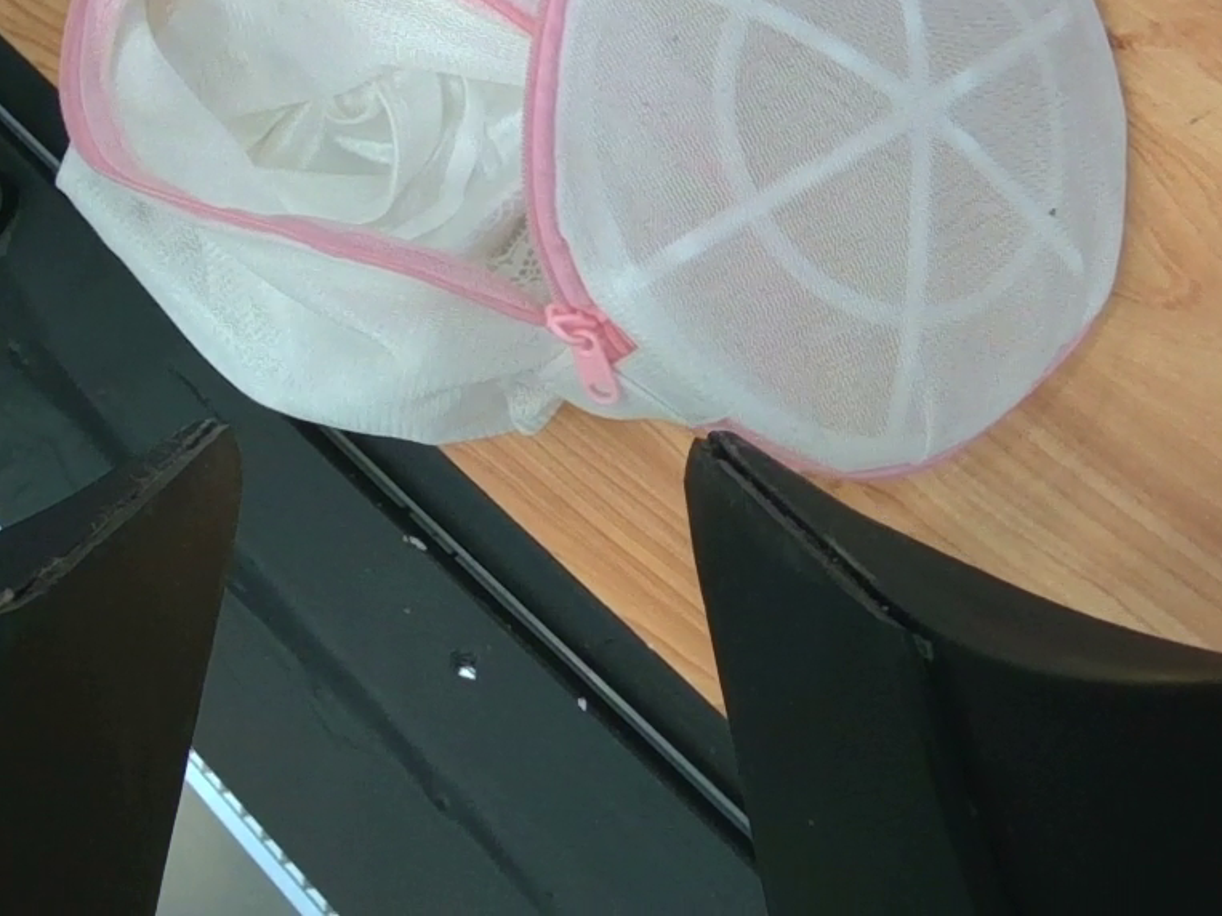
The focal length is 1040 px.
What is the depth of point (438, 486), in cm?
33.7
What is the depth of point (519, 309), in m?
0.241
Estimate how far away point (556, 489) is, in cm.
31.9
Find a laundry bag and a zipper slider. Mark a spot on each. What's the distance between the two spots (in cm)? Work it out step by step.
Laundry bag: at (670, 157), depth ≈ 21.4 cm
Zipper slider: at (577, 325), depth ≈ 21.6 cm
Difference in the image plane ≈ 4.0 cm
Depth difference = 21.6 - 21.4 = 0.2 cm
Straight-line distance = √(difference in the image plane² + depth difference²) = √(4.0² + 0.2²) = 4.0 cm
